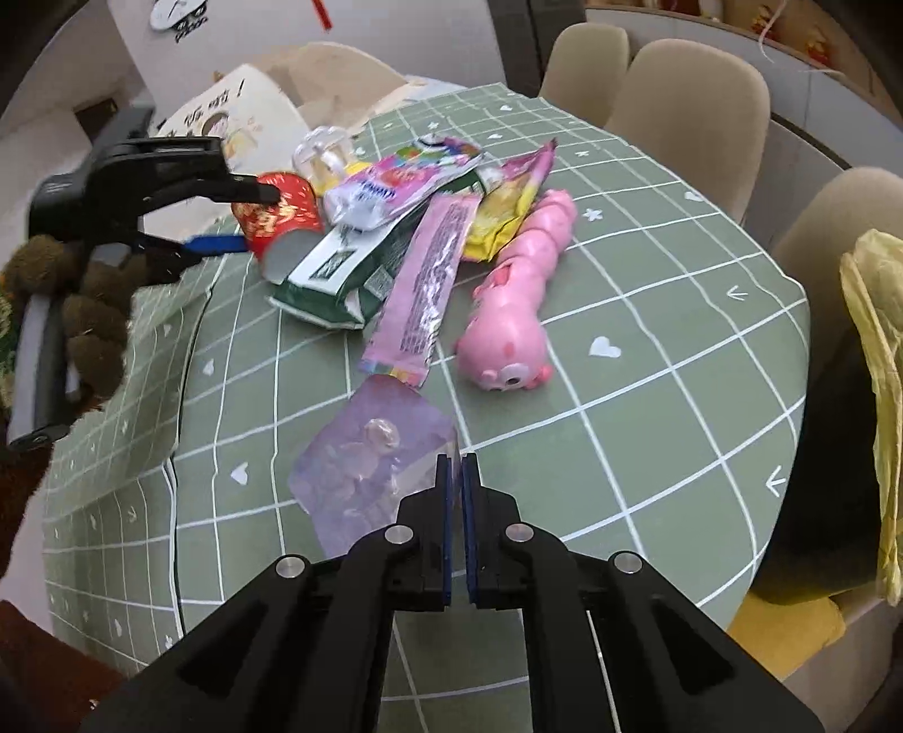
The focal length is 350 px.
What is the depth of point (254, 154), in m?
0.377
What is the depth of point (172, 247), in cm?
18.4
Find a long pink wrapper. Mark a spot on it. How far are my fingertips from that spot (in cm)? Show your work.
Where the fingertips would meet: pixel (455, 474), depth ≈ 12.9 cm
Long pink wrapper: pixel (423, 281), depth ≈ 17.0 cm
Forward = object depth − fingertip depth = 17.0 − 12.9 = 4.1 cm
Right of the fingertips ≈ -1.6 cm
Down from the fingertips ≈ -8.5 cm
Distance = √(forward² + right² + down²) = √(4.1² + (-1.6)² + (-8.5)²) = 9.6 cm
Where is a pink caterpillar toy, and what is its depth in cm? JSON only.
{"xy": [521, 294], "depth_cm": 13.8}
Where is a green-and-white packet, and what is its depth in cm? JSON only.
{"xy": [333, 270], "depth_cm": 17.9}
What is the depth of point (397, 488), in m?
0.130
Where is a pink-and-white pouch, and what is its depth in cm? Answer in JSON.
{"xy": [395, 181], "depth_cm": 19.8}
